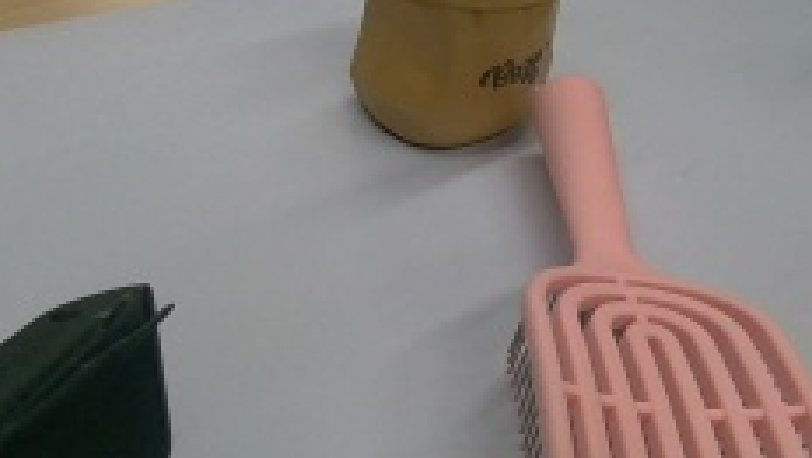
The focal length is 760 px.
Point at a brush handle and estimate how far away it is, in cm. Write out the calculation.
Position in the image: (568, 110)
Edge pixels: (553, 182), (618, 168)
Size in the image = √((618 − 553)² + (182 − 168)²) = 66 px
Physical size ≈ 2.4 cm
Depth = focal length × physical size ÷ size in the image = 760 × 2.4 ÷ 66 = 27.6 cm
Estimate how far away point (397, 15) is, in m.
0.285
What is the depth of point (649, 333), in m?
0.202
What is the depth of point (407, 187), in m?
0.291
